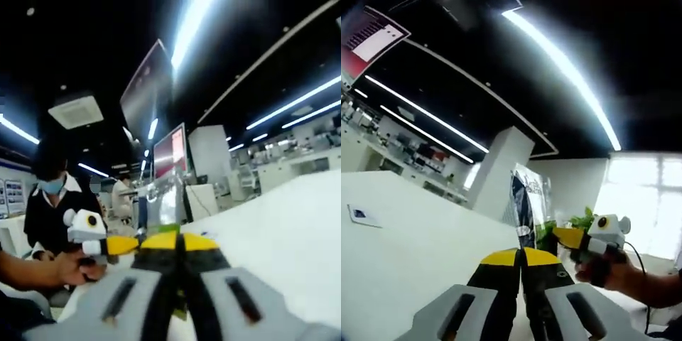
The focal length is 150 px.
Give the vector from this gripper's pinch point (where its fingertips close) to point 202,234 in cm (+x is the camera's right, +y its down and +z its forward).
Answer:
(7.1, 13.5, 27.6)

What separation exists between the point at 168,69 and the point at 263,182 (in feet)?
9.053

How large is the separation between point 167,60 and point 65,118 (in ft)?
9.084

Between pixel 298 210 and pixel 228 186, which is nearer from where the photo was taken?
pixel 298 210

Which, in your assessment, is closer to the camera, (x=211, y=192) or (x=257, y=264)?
(x=257, y=264)

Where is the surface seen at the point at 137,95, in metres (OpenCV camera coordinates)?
(-0.212, -0.464, 0.830)

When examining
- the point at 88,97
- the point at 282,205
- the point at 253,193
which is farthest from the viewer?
the point at 253,193

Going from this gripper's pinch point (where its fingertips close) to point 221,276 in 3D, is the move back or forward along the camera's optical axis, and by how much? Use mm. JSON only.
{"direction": "back", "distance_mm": 76}

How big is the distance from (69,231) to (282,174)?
2787 mm

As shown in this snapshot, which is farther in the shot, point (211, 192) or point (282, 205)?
point (211, 192)

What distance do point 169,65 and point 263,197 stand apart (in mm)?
758

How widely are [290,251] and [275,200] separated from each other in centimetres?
37.1

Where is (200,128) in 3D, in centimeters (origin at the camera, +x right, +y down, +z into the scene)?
(102.8, -143.3, 492.0)

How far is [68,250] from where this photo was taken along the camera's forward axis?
0.190m

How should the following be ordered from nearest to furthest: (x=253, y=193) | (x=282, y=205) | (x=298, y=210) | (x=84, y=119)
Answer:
(x=298, y=210) → (x=282, y=205) → (x=84, y=119) → (x=253, y=193)

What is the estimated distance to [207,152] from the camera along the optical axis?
4.767m

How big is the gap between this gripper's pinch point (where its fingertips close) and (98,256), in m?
0.188

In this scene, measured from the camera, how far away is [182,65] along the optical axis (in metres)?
2.066

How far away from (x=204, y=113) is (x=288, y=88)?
268.5cm

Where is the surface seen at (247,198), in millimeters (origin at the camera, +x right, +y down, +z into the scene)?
(1845, 688, 3207)

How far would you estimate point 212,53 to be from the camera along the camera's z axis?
70.74 inches

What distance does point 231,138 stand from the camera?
5.247m

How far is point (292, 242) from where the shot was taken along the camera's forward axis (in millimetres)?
186

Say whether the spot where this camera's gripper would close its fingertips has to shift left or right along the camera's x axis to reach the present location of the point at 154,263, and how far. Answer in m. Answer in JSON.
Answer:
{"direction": "left", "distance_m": 0.029}

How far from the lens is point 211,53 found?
1804 mm

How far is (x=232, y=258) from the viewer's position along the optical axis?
23.0 centimetres

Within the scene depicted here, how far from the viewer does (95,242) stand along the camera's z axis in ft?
0.605
